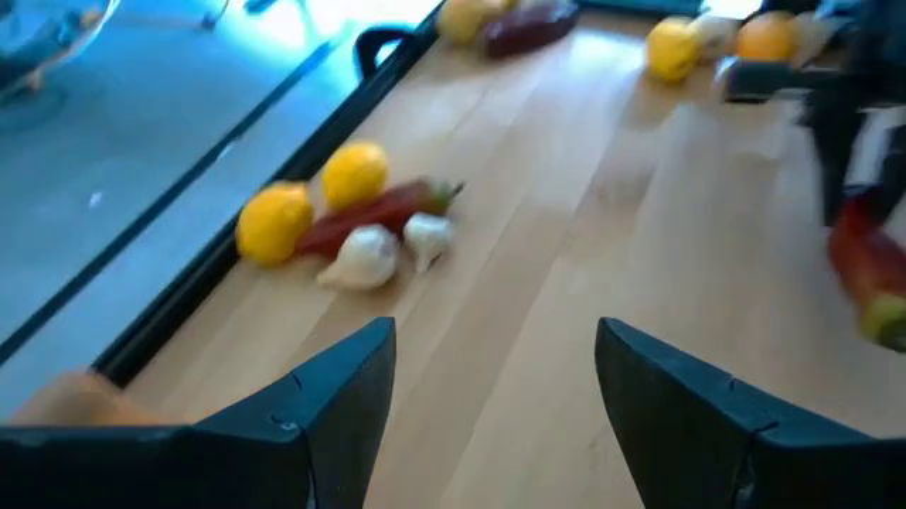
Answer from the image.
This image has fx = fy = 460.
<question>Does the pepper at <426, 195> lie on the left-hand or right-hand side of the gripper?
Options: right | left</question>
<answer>left</answer>
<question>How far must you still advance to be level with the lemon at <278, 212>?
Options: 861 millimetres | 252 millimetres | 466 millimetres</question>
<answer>252 millimetres</answer>
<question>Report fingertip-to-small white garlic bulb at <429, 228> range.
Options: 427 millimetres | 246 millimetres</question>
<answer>246 millimetres</answer>
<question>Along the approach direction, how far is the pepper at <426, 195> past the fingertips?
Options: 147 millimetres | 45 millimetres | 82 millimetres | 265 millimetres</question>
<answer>265 millimetres</answer>
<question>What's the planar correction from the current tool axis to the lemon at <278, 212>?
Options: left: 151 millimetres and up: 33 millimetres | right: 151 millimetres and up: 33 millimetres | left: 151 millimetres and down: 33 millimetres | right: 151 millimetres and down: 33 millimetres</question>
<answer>left: 151 millimetres and down: 33 millimetres</answer>
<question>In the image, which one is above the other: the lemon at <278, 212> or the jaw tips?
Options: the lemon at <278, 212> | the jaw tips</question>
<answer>the lemon at <278, 212></answer>
